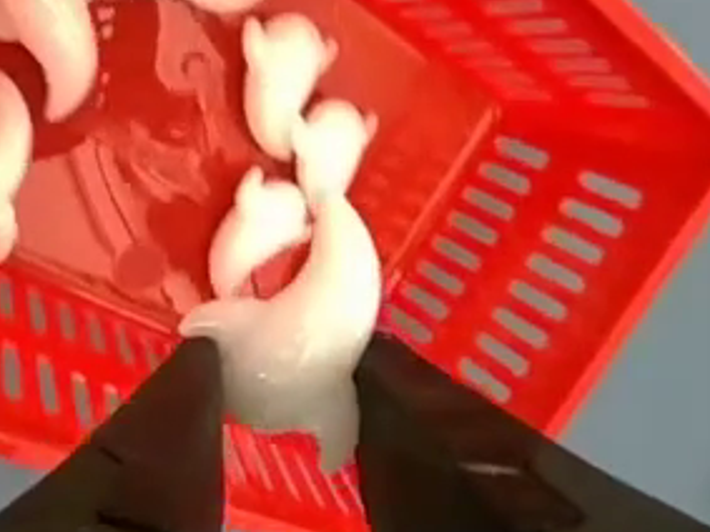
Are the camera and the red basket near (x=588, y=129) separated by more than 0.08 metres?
yes

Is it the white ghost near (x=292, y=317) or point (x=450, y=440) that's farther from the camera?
white ghost near (x=292, y=317)

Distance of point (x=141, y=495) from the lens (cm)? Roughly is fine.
6

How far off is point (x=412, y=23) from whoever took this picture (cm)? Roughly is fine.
18

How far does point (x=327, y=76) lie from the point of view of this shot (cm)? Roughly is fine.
18

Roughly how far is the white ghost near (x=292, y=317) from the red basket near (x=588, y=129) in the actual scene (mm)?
107

